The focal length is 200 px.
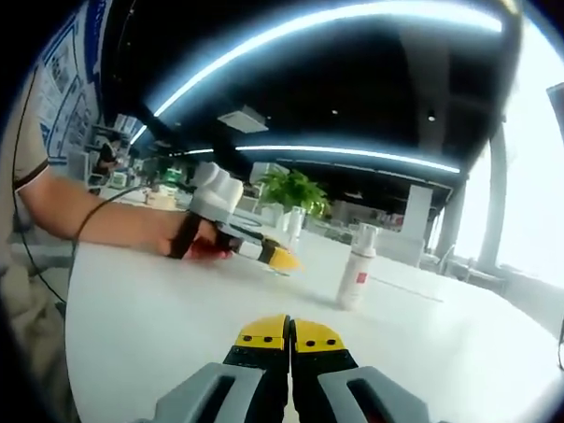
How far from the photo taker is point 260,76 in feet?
8.055

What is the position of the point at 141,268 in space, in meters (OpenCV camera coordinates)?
(-0.183, 0.069, 0.201)

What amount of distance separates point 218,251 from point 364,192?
514.5cm

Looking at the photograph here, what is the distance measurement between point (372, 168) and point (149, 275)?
4.806 meters

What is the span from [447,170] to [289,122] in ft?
10.907

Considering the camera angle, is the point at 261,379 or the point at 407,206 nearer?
the point at 261,379

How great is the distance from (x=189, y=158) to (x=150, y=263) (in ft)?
18.752

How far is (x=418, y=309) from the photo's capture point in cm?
27.7

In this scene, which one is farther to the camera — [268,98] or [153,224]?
[268,98]

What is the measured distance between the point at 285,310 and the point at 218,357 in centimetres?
11.6

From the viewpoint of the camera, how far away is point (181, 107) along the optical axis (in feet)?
12.029

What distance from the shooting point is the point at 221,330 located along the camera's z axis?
0.147 meters

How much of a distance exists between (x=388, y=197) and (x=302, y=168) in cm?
242.5

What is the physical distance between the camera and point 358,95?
2277mm

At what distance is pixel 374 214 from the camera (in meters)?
4.720

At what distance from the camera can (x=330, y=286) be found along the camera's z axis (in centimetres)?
34.3

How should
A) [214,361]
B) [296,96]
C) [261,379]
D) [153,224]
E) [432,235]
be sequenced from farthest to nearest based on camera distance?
[432,235] → [296,96] → [153,224] → [214,361] → [261,379]

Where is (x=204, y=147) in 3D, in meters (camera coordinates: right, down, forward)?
(-2.237, -1.856, 5.163)

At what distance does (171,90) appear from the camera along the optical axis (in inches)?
117.28

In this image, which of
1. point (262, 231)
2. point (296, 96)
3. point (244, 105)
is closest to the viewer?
point (262, 231)

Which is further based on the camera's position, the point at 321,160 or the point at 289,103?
the point at 321,160

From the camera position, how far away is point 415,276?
0.589 meters

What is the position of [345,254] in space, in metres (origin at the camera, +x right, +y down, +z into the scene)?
(0.256, 0.174, 0.765)
